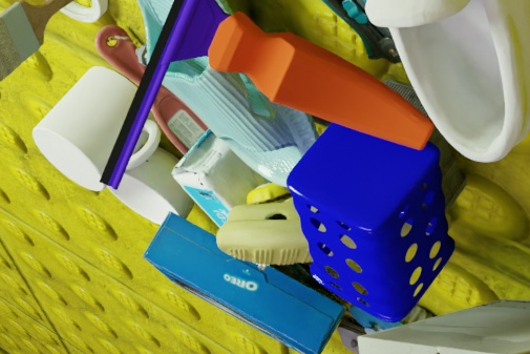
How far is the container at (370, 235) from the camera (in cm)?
66.7
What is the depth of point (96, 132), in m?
0.923
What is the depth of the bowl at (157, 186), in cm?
104.0
